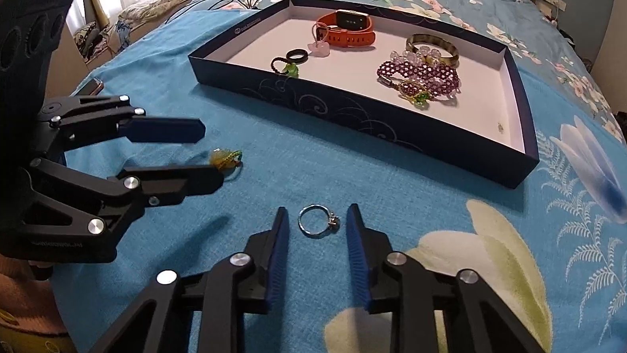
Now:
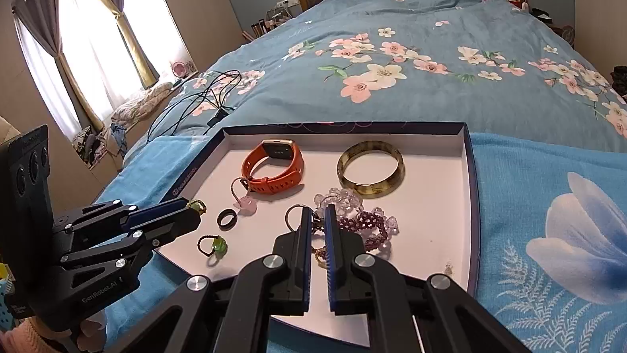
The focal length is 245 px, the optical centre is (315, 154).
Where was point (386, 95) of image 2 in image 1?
hidden
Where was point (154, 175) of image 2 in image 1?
[193, 33]
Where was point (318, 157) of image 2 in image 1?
[385, 35]
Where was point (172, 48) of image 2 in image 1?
out of view
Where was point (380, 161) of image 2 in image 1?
[439, 51]
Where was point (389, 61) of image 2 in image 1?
[429, 8]
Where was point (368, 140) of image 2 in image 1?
[431, 34]
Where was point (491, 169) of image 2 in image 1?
hidden
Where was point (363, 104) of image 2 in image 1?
hidden
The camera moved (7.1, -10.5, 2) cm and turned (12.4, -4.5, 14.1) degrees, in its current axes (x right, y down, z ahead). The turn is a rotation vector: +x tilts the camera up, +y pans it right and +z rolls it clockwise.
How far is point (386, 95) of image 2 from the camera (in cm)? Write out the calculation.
Match in image 1: hidden, so can't triangulate
Depth by eye ≈ 42.8 cm
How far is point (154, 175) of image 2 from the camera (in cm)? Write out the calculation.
Match in image 1: (193, 33)
Lens distortion: too large to triangulate
Depth by eye ≈ 34.8 cm
